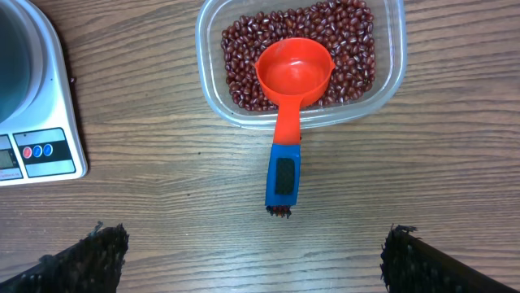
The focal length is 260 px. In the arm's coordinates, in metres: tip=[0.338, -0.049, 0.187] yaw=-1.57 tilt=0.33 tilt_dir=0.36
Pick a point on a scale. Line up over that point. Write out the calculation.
Scale: pixel (42, 155)
Where the gripper would land: (274, 178)
Error right in the picture ≈ -0.280 m
Error up in the picture ≈ -0.003 m
Picture right, in the arm's axes = (cos(yaw), sin(yaw)) = (cos(-1.57), sin(-1.57)) = (0.001, -1.000)
Picture up, in the arm's axes = (-sin(yaw), cos(yaw)) = (1.000, 0.001)
Move = error right × picture right + error up × picture up = -0.280 × (0.001, -1.000) + (-0.003) × (1.000, 0.001) = (-0.003, 0.280) m
Goal = tip + move = (0.338, -0.049) + (-0.003, 0.280) = (0.335, 0.231) m
Length of the move = √((-0.003)² + 0.280²) = 0.280 m
Lined up to begin with (within 0.02 m)? 0.280 ≥ 0.02, so no
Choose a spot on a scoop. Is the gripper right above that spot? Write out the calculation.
Scoop: pixel (295, 65)
Where the gripper would land: (274, 178)
Error right in the picture ≈ 0.014 m
Error up in the picture ≈ 0.090 m
Picture right, in the arm's axes = (cos(yaw), sin(yaw)) = (cos(-1.57), sin(-1.57)) = (0.001, -1.000)
Picture up, in the arm's axes = (-sin(yaw), cos(yaw)) = (1.000, 0.001)
Move = error right × picture right + error up × picture up = 0.014 × (0.001, -1.000) + 0.090 × (1.000, 0.001) = (0.090, -0.014) m
Goal = tip + move = (0.338, -0.049) + (0.090, -0.014) = (0.428, -0.063) m
Length of the move = √(0.090² + (-0.014)²) = 0.091 m
Lined up (within 0.02 m)? 0.091 ≥ 0.02, so no
